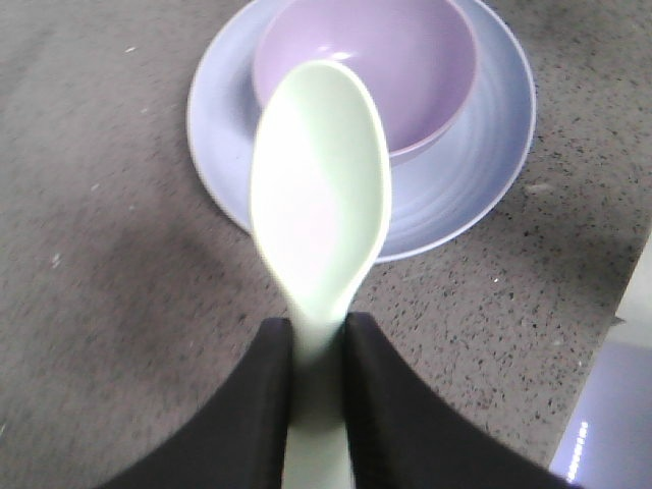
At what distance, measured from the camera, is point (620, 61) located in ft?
1.109

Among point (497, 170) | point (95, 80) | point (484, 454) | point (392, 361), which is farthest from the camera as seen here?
point (95, 80)

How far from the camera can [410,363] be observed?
29.1cm

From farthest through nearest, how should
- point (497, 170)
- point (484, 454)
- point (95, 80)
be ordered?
point (95, 80)
point (497, 170)
point (484, 454)

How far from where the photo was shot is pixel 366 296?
1.005 feet

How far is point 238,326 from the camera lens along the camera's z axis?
310mm

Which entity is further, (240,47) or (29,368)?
(240,47)

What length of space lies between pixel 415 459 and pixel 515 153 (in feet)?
0.867

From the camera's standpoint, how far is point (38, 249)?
13.64 inches

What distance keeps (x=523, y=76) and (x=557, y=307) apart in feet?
0.470

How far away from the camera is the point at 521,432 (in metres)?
0.274

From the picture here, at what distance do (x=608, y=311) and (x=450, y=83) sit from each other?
164 millimetres

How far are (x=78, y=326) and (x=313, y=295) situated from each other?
26.1 centimetres

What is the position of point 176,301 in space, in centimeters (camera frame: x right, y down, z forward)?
(-8.5, 4.8, 32.0)

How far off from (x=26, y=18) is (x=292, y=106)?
40.8 centimetres

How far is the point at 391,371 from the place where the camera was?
0.089 m

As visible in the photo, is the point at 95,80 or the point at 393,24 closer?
the point at 393,24

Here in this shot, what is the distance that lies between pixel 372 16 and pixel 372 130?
0.813 ft

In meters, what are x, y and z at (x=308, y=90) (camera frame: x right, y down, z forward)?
(-0.001, -0.033, 0.121)

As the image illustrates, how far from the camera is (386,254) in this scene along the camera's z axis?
0.949ft

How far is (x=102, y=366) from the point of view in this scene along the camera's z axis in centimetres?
31.3

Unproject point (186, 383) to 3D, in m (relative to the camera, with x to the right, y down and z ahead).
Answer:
(-0.074, 0.095, 0.302)

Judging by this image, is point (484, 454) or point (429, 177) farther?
point (429, 177)
